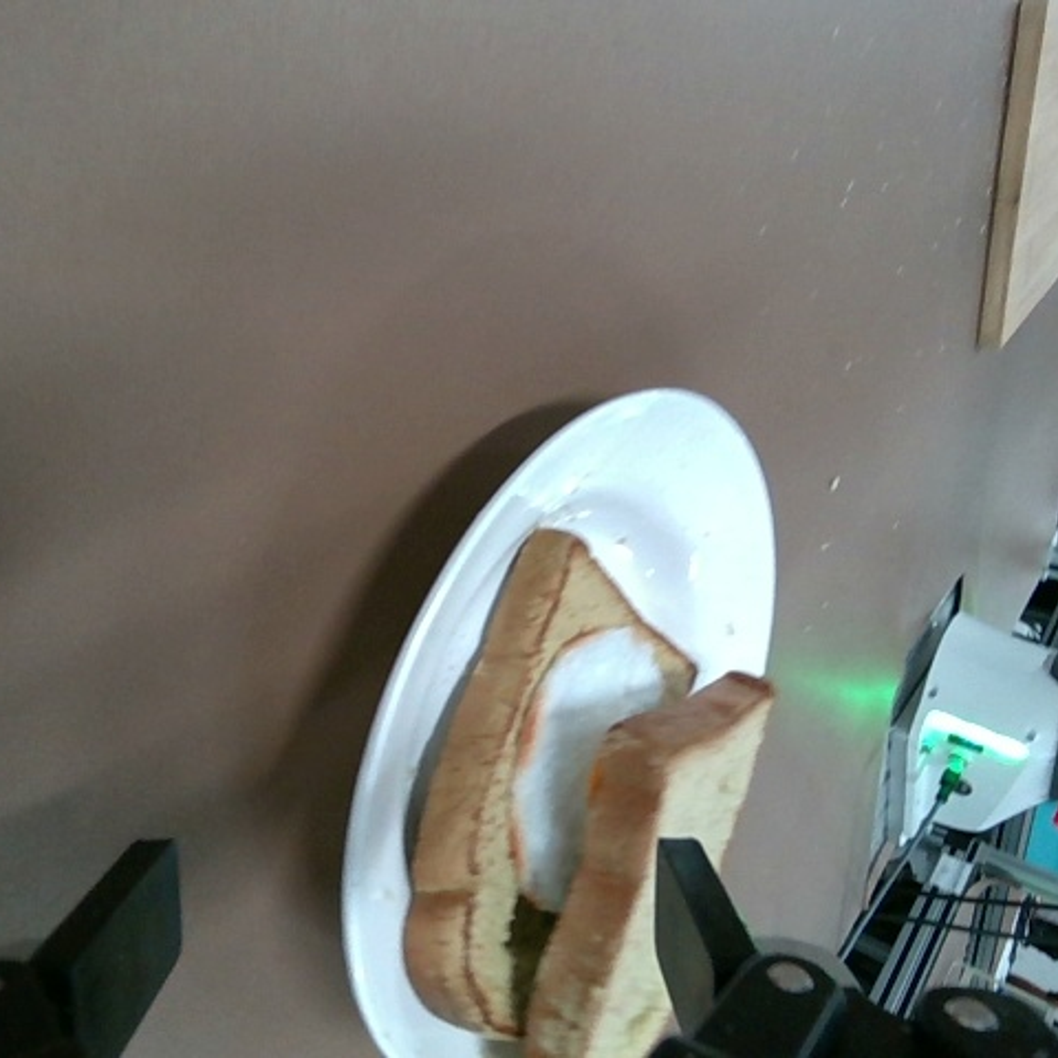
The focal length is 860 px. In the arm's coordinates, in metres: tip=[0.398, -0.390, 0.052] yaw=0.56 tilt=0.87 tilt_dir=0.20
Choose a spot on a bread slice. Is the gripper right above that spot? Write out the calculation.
Bread slice: at (477, 935)
Spot straight below the gripper: (236, 743)
Offset right in the image: about 0.045 m
Offset up in the image: about -0.069 m
Image right, in the arm's axes = (cos(yaw), sin(yaw)) = (cos(0.56), sin(0.56)) = (0.847, 0.531)
Image up, in the arm's axes = (-sin(yaw), cos(yaw)) = (-0.531, 0.847)
Move = offset right * image right + offset up * image up = 0.045 * (0.847, 0.531) + (-0.069) * (-0.531, 0.847) = (0.075, -0.035) m
Goal = tip + move = (0.398, -0.390) + (0.075, -0.035) = (0.473, -0.425) m
Length of the move = sqrt(0.075^2 + (-0.035)^2) = 0.083 m
Lined up (within 0.02 m)? 0.083 >= 0.02, so no
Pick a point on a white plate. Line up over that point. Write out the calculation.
White plate: at (653, 474)
Spot straight below the gripper: (236, 743)
Offset right in the image: about 0.148 m
Offset up in the image: about 0.037 m
Image right, in the arm's axes = (cos(yaw), sin(yaw)) = (cos(0.56), sin(0.56)) = (0.847, 0.531)
Image up, in the arm's axes = (-sin(yaw), cos(yaw)) = (-0.531, 0.847)
Move = offset right * image right + offset up * image up = 0.148 * (0.847, 0.531) + 0.037 * (-0.531, 0.847) = (0.106, 0.110) m
Goal = tip + move = (0.398, -0.390) + (0.106, 0.110) = (0.504, -0.280) m
Length of the move = sqrt(0.106^2 + 0.110^2) = 0.153 m
Lined up before the move (within 0.02 m)? 0.153 >= 0.02, so no
